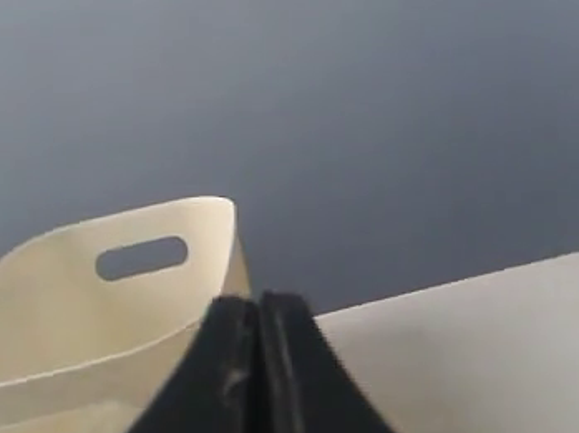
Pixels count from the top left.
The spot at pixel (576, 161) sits 102.7 cm from the camera.
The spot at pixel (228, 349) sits 10.0 cm from the camera.
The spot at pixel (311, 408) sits 8.7 cm from the camera.
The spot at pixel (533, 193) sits 103.7 cm from the camera.
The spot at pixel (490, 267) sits 106.3 cm from the camera.
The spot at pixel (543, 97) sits 100.1 cm from the camera.
